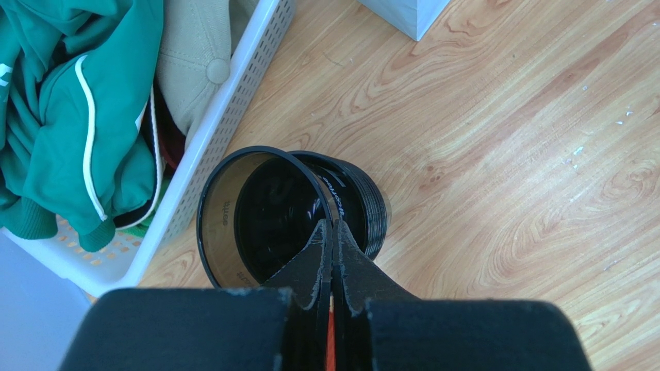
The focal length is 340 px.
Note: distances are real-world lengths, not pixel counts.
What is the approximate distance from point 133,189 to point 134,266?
66 mm

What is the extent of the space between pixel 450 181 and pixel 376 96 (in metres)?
0.108

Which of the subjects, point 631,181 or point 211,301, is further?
point 631,181

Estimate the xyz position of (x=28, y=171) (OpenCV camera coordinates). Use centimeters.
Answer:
(-22.3, -1.2, 24.0)

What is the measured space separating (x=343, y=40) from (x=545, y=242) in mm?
268

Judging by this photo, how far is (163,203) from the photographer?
262 millimetres

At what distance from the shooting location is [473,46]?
30.5cm

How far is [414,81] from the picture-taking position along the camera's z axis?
31.8 centimetres

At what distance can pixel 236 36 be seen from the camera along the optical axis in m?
0.248

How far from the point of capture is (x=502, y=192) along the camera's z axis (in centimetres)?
30.4

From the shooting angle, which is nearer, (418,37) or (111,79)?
(111,79)

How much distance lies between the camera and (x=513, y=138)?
30.0cm

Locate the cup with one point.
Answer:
(220,224)

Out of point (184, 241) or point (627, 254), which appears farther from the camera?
point (184, 241)

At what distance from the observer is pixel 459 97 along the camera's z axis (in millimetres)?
309

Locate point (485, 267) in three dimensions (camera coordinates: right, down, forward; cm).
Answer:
(14.0, 7.3, 31.0)

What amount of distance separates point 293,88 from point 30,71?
0.204 m

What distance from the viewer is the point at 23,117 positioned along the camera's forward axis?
0.731 feet
